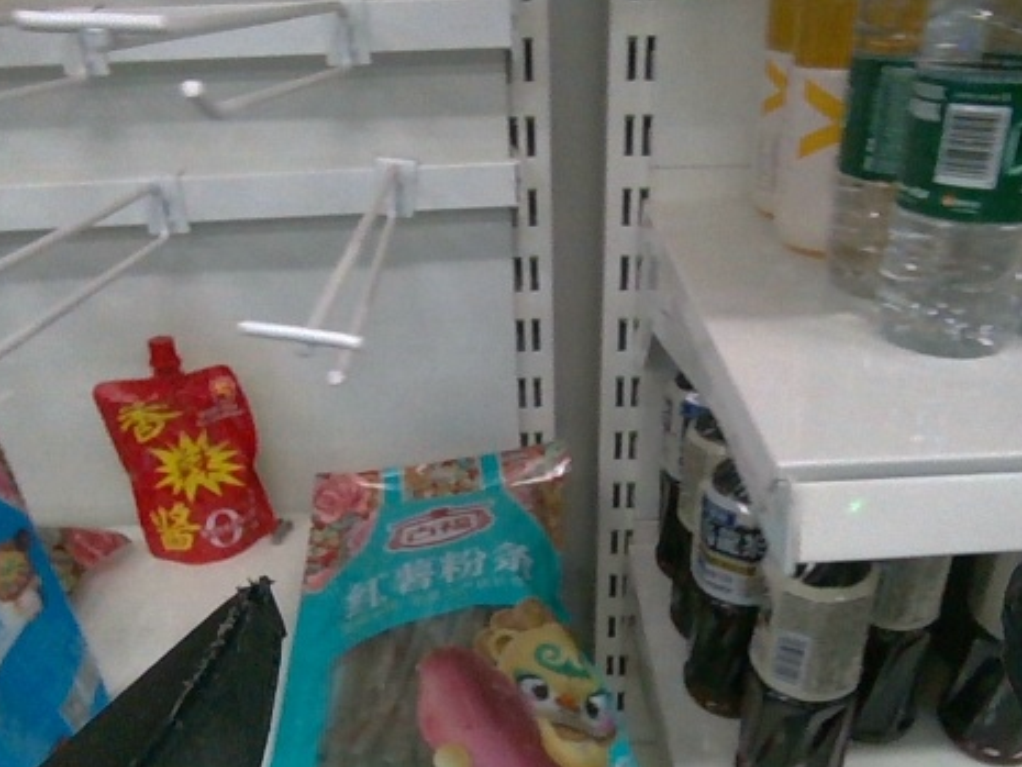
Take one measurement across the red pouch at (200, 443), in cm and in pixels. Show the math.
Real size ≈ 9.1 cm
Endpoints: (129, 469), (253, 425)
Size in pixels = √((253 - 129)² + (469 - 425)²) = 132 px
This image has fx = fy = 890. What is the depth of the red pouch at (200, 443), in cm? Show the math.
Distance = focal length · real size / size in pixels = 890 · 9.1 / 132 = 61.4 cm
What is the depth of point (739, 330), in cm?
42.2
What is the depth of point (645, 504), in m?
0.756
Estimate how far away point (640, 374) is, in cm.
69.5
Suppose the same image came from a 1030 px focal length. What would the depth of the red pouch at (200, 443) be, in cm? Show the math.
Distance = focal length · real size / size in pixels = 1030 · 9.1 / 132 = 71.0 cm
